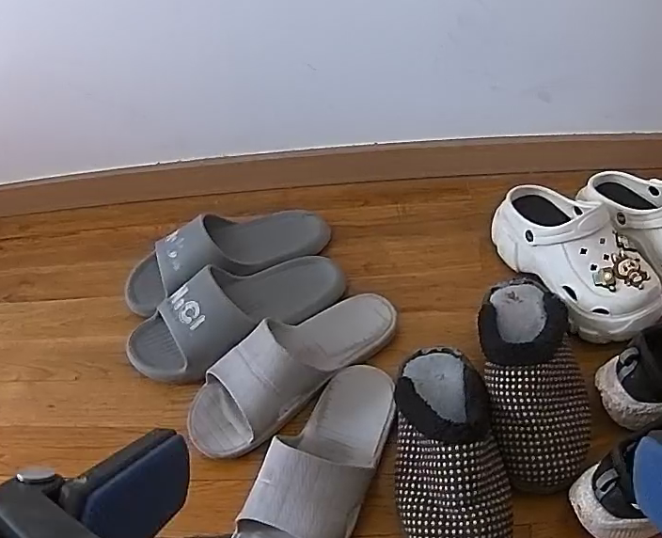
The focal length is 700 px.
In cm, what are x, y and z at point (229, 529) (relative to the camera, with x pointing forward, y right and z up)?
(65.3, -10.4, -25.4)

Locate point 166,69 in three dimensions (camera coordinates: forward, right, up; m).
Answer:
(0.865, -0.216, 0.259)

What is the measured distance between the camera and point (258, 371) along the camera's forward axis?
71.4 cm

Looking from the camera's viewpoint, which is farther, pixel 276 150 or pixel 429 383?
pixel 276 150

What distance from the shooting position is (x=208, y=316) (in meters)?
0.760

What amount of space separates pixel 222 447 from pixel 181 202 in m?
0.405

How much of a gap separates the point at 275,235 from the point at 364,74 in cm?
23.2

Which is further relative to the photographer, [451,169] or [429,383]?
[451,169]

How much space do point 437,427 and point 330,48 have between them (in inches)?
19.09

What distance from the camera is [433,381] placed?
0.655m

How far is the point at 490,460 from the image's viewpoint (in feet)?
1.969

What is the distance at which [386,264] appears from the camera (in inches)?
34.12

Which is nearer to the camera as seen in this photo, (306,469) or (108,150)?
(306,469)

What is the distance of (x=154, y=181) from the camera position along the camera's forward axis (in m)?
0.969

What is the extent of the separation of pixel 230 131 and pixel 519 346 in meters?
0.494

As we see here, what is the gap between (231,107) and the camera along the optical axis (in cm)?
90.1

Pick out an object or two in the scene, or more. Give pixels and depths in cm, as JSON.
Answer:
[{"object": "dotted slippers", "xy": [506, 433], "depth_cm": 62.9}, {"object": "dark grey slides", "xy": [222, 291], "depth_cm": 76.5}, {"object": "white clogs", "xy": [617, 250], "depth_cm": 72.2}, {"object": "light grey slides", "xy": [315, 493], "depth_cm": 62.2}]

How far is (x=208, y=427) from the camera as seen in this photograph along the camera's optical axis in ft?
2.369
